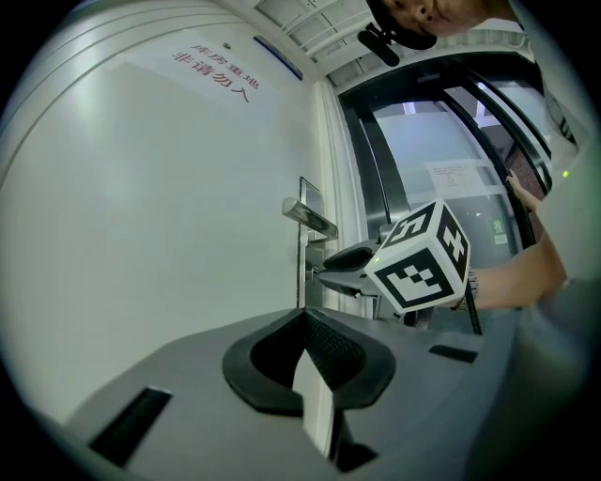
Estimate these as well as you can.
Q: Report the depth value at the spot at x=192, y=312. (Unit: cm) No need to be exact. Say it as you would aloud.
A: Eleven centimetres
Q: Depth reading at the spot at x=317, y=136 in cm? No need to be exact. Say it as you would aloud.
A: Thirty-nine centimetres
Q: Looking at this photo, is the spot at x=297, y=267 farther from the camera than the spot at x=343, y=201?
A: No
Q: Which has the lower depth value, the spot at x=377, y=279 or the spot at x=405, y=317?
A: The spot at x=377, y=279
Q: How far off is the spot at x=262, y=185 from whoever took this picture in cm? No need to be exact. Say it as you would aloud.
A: Twenty-one centimetres
